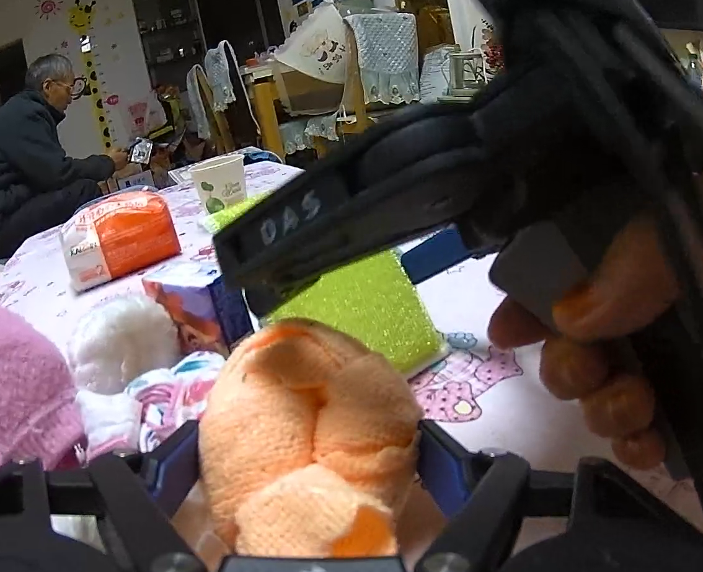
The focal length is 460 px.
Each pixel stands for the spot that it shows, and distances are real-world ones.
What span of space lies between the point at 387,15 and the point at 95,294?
1811mm

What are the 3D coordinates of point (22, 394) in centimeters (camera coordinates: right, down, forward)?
(-12.6, 4.0, 14.2)

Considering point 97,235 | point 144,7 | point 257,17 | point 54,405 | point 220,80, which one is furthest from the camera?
point 257,17

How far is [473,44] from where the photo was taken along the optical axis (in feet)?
5.389

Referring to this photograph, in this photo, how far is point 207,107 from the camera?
2307 mm

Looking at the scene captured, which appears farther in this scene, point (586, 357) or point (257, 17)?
point (257, 17)

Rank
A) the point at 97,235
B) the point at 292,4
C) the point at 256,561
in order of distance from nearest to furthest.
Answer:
the point at 256,561
the point at 97,235
the point at 292,4

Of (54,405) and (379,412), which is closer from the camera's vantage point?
(379,412)

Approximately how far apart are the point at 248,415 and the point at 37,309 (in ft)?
1.313

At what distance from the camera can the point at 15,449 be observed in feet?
0.425

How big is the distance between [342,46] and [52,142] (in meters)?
1.178

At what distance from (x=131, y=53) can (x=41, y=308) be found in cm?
402.8

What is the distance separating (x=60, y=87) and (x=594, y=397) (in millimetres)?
1669

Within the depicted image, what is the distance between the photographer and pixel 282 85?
1.941 m

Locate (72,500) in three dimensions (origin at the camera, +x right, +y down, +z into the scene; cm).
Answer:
(-5.9, 4.5, 7.8)

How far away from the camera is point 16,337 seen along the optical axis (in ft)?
0.498

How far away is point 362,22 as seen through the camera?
168.1cm

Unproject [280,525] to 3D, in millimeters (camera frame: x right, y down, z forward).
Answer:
(-18, 61, 108)

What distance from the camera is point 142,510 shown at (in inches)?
2.88

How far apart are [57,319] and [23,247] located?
0.484 m

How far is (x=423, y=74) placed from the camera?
74.51 inches

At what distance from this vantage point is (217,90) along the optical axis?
6.879 feet
